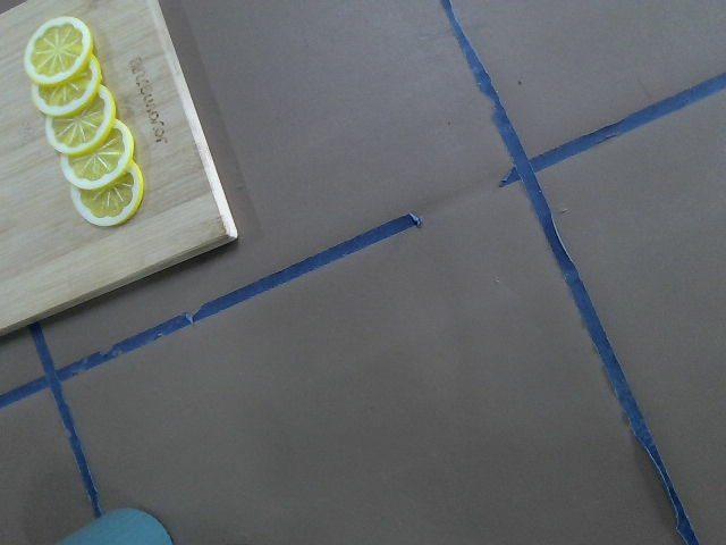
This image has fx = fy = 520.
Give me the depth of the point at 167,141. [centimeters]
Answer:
39.3 centimeters.
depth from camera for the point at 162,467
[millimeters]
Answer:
402 millimeters.
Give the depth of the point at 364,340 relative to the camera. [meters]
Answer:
0.380 meters.
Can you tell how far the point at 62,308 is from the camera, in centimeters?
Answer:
40.9 centimeters.
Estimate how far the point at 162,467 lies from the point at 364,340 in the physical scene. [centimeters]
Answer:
18.6 centimeters.
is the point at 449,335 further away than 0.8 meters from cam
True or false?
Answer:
False.
